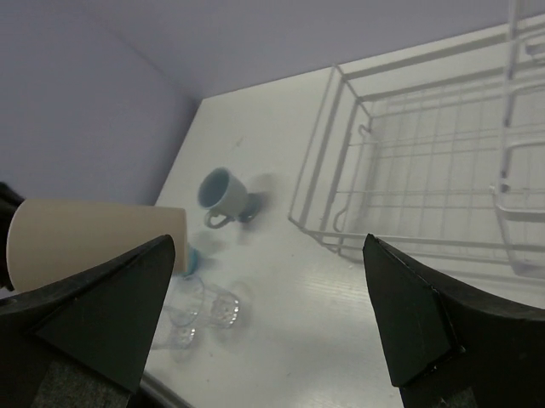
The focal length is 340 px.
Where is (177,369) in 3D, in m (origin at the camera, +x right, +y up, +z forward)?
(-0.186, -0.306, 0.606)

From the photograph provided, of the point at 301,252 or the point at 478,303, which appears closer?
the point at 478,303

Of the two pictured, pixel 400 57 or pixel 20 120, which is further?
pixel 20 120

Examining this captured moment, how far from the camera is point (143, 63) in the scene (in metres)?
0.919

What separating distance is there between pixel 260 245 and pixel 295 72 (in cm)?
41.6

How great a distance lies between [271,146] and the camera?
0.719 metres

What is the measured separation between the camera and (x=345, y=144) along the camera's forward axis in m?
0.559

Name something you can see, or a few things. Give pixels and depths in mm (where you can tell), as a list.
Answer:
- paper cup [94, 238]: 268 mm
- small light blue cup [192, 259]
- light blue handled mug [223, 194]

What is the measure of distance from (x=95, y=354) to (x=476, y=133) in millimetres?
511

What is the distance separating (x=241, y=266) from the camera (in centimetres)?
62.0

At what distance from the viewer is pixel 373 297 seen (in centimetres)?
13.4

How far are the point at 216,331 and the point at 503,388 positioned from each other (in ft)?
1.927

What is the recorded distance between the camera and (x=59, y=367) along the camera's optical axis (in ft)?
0.246

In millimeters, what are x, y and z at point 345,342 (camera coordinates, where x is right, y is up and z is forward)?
(88, -189, 447)

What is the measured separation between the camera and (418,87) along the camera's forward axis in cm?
53.2

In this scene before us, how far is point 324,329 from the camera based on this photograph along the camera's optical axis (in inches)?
18.61

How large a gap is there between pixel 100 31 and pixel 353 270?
842 mm
